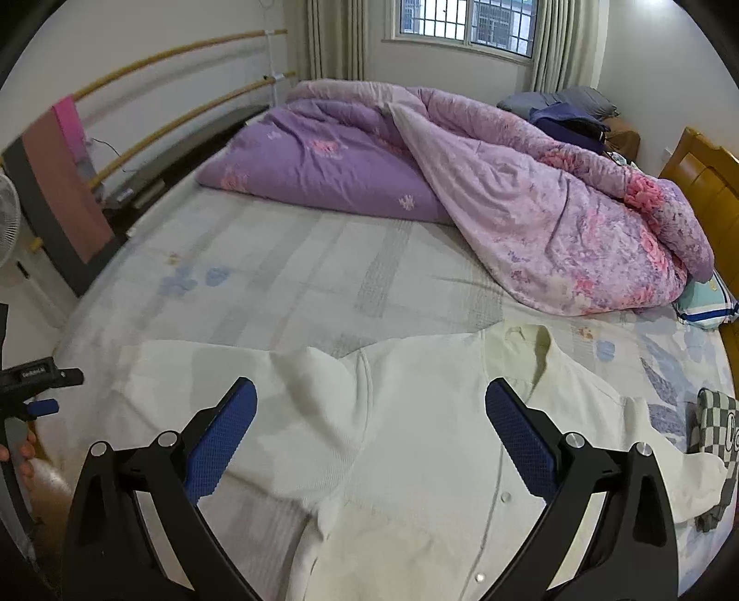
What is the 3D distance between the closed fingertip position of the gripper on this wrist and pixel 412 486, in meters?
0.287

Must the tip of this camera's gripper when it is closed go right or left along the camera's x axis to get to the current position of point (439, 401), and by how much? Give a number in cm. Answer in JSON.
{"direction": "right", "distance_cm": 10.6}

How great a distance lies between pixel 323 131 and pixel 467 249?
2.126ft

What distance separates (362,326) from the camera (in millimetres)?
499

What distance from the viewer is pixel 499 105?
5.867 ft

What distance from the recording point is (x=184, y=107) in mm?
1392

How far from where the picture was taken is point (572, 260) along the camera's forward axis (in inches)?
19.84

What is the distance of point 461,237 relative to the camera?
0.656m

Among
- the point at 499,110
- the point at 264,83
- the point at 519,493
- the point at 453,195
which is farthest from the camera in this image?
the point at 264,83

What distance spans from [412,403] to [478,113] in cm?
102.3

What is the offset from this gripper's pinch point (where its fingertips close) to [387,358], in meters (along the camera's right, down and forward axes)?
(0.030, 0.057, 0.314)

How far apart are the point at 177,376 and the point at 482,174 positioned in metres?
0.778

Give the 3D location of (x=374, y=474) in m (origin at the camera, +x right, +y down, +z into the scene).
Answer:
(0.008, 0.232, 0.325)

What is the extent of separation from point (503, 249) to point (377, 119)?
0.609m

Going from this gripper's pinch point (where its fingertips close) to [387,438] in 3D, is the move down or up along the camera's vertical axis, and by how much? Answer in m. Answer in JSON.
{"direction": "down", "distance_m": 0.154}

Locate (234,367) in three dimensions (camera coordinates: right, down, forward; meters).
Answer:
(-0.229, 0.117, 0.438)

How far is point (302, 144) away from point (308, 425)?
81.3 cm

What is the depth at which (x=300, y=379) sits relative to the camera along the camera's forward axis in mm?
430

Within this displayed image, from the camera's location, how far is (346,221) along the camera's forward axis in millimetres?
693

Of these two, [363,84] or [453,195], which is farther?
[363,84]

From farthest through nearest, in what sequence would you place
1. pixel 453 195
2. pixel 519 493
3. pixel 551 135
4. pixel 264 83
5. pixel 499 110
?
pixel 264 83, pixel 551 135, pixel 499 110, pixel 453 195, pixel 519 493

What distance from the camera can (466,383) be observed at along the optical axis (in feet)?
1.365

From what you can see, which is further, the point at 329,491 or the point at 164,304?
the point at 164,304

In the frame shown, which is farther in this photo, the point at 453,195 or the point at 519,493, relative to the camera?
the point at 453,195

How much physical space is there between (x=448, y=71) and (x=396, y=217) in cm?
258.2

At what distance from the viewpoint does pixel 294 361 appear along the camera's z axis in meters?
0.448

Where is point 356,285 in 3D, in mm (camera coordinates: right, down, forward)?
(-23, -28, 559)
